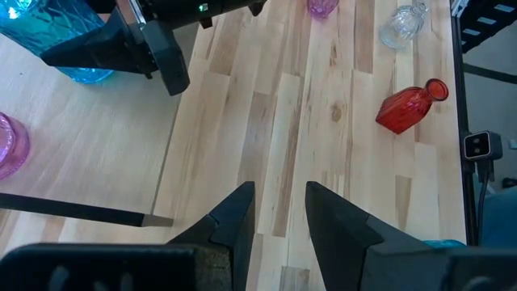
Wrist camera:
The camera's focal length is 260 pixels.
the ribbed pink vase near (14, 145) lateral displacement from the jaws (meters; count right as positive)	-0.224
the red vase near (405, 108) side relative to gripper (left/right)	right
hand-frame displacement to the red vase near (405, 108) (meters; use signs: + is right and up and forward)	[0.228, -0.030, 0.330]
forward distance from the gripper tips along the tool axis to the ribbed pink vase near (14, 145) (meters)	0.115
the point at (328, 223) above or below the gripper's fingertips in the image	below
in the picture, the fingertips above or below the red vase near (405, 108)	below
